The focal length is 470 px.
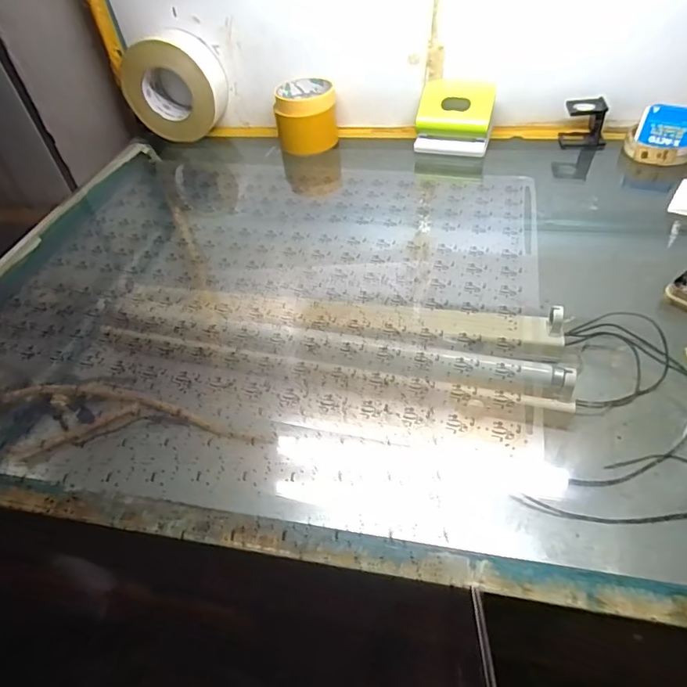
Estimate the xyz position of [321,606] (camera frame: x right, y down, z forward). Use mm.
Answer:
(-26, 315, 565)

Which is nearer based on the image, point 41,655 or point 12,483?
point 12,483

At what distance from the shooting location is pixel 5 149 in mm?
1020

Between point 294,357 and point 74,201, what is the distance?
46.2cm

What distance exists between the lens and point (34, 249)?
0.595 meters

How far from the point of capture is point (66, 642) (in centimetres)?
101.3

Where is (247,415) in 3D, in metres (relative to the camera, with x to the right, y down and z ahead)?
(-0.076, 0.057, 0.372)

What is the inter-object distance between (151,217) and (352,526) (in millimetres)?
493

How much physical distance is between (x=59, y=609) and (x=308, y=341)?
1004 mm

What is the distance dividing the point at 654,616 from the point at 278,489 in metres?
0.235

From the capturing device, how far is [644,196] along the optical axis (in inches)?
28.80

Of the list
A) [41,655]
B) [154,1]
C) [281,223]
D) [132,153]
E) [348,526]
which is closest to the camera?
[348,526]

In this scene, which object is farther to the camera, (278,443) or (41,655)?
(41,655)

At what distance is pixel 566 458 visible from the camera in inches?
20.37

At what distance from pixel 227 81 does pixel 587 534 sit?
0.771 metres

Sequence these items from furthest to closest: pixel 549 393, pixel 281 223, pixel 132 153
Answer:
pixel 132 153 → pixel 281 223 → pixel 549 393

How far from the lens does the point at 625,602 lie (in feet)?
0.906

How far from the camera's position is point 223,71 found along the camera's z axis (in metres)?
0.720

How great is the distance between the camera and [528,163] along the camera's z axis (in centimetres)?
77.2

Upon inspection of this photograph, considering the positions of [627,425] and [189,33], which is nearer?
[627,425]

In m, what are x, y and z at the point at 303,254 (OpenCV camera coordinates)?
(-0.044, -0.099, 0.526)

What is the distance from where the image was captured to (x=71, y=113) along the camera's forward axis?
0.906m

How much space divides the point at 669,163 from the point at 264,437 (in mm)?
601
